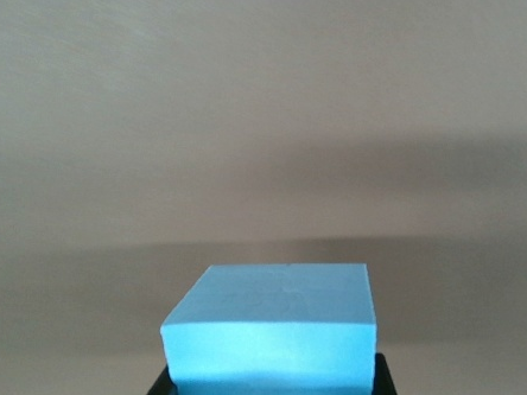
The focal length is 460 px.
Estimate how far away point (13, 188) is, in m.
0.25
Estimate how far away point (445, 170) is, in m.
0.26
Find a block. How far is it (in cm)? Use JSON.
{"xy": [268, 343], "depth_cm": 13.3}
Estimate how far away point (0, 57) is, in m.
0.23
